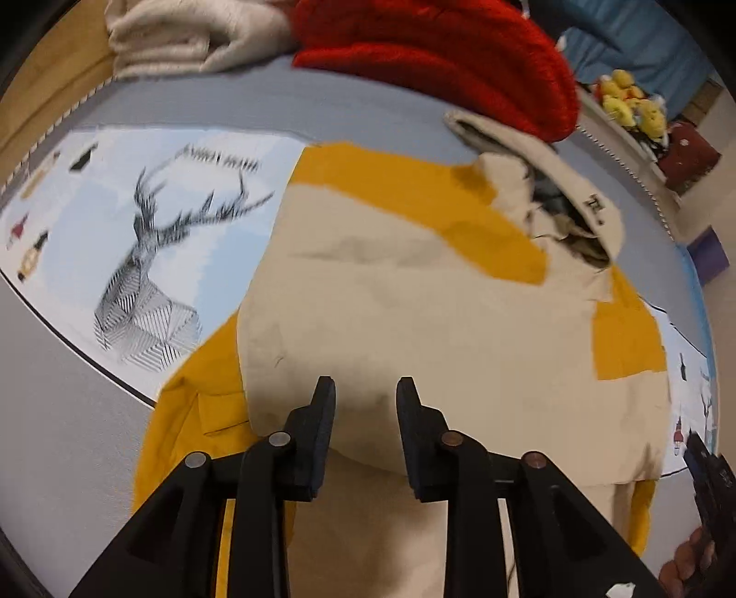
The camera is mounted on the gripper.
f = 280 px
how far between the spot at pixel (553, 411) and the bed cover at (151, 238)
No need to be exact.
41 centimeters
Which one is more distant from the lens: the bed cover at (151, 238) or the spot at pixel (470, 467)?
the bed cover at (151, 238)
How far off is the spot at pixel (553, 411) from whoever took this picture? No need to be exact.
21 centimeters
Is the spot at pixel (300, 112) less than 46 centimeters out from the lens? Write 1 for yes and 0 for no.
1
